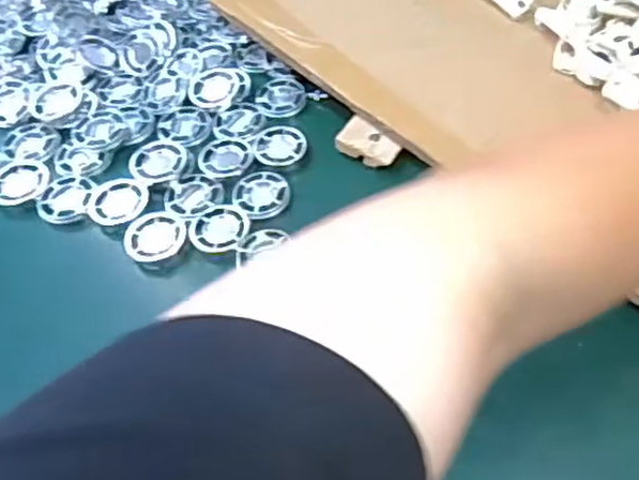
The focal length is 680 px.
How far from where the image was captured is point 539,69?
0.535m

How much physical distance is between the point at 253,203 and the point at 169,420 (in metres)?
0.355

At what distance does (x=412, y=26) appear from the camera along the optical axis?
579 millimetres

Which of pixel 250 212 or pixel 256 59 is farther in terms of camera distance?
pixel 256 59

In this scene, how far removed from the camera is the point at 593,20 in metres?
0.555

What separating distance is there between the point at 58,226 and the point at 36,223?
18 millimetres

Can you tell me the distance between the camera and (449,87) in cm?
54.5

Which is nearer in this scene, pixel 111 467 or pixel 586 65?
pixel 111 467

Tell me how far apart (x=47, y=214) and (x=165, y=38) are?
0.184m

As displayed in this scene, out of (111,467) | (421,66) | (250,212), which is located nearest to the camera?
(111,467)

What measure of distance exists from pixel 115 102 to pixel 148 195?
104 mm

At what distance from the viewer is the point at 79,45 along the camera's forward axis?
0.610 m

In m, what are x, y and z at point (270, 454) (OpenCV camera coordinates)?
(-0.010, 0.047, 0.156)

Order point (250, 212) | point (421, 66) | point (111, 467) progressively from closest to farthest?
point (111, 467) → point (250, 212) → point (421, 66)

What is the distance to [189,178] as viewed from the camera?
1.719 ft

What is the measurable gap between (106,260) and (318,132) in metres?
0.180

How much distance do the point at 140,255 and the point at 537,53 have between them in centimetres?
34.9

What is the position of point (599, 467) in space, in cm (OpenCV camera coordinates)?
(16.6, 13.5, 38.5)

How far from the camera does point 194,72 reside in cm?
58.0

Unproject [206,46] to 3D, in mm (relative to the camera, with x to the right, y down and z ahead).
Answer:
(-94, -167, 603)

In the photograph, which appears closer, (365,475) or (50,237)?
(365,475)

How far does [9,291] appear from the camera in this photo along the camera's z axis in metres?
0.500

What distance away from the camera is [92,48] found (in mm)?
609
